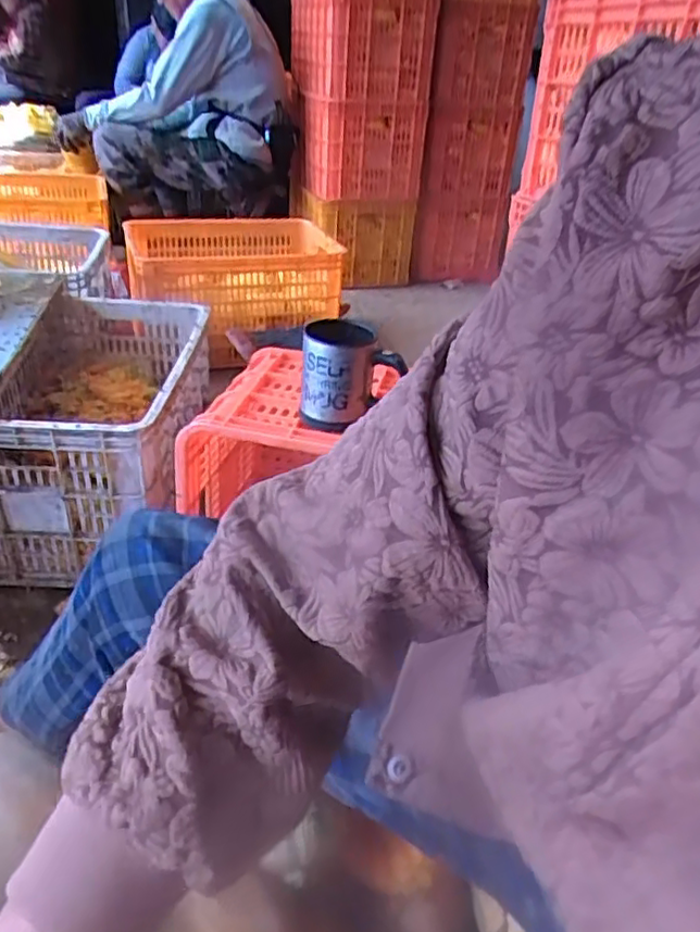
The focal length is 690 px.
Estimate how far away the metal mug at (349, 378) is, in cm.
87.7
